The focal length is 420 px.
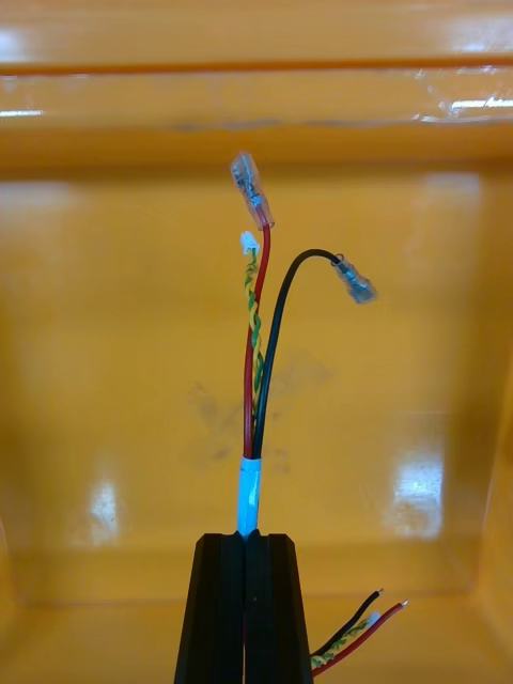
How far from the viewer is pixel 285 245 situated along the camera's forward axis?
0.211 metres

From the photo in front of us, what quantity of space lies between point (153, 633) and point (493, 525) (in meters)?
0.218

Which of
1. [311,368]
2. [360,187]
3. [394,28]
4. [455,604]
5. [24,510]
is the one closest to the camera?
[394,28]

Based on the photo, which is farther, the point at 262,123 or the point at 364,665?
the point at 364,665

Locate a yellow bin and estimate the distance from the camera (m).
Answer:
[106, 321], 0.221 m

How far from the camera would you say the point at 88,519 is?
0.255 meters

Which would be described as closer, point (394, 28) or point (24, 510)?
point (394, 28)

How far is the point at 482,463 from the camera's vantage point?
25.0 cm

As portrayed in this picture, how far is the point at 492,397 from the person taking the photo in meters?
0.238

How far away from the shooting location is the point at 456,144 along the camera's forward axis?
16.9 cm

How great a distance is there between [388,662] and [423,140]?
0.280 m

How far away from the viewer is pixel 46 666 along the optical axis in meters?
0.237

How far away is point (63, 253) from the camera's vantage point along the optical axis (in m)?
0.210

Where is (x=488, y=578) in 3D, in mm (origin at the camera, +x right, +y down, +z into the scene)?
(152, 149, 263)

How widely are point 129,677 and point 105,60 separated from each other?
0.962ft

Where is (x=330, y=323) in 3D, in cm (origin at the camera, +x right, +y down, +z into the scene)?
(4.4, -1.0, 22.3)

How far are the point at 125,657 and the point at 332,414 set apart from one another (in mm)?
185

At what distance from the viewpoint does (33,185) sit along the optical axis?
20.1 centimetres
